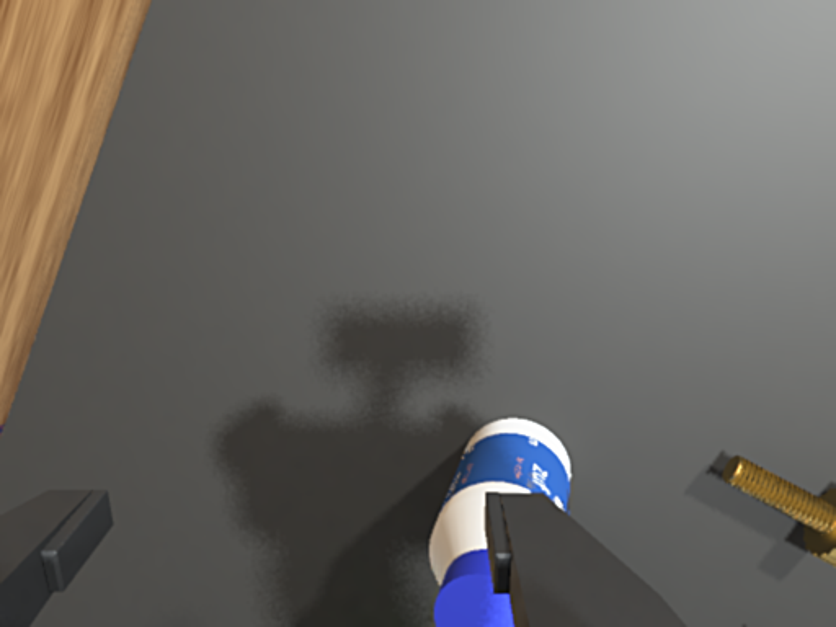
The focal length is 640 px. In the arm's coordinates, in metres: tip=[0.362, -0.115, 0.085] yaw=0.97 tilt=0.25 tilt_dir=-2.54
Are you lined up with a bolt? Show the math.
Bolt: at (789, 503)
Going straight down, the gripper lands at: (462, 308)
Gap right in the picture ≈ 0.126 m
Gap up in the picture ≈ -0.062 m
Picture right, in the arm's axes = (cos(yaw), sin(yaw)) = (cos(0.97), sin(0.97)) = (0.565, 0.825)
Picture up, in the arm's axes = (-sin(yaw), cos(yaw)) = (-0.825, 0.565)
Move = gap right × picture right + gap up × picture up = 0.126 × (0.565, 0.825) + (-0.062) × (-0.825, 0.565) = (0.122, 0.069) m
New position = tip + move = (0.362, -0.115) + (0.122, 0.069) = (0.484, -0.046) m
Distance to move = √(0.122² + 0.069²) = 0.140 m
Lined up (within 0.02 m)? 0.140 ≥ 0.02, so no
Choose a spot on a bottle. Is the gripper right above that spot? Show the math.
Bottle: at (459, 524)
Going straight down, the gripper lands at: (462, 308)
Gap right in the picture ≈ 0.013 m
Gap up in the picture ≈ -0.055 m
Picture right, in the arm's axes = (cos(yaw), sin(yaw)) = (cos(0.97), sin(0.97)) = (0.565, 0.825)
Picture up, in the arm's axes = (-sin(yaw), cos(yaw)) = (-0.825, 0.565)
Move = gap right × picture right + gap up × picture up = 0.013 × (0.565, 0.825) + (-0.055) × (-0.825, 0.565) = (0.053, -0.020) m
New position = tip + move = (0.362, -0.115) + (0.053, -0.020) = (0.415, -0.135) m
Distance to move = √(0.053² + (-0.020)²) = 0.057 m
Lined up (within 0.02 m)? 0.057 ≥ 0.02, so no
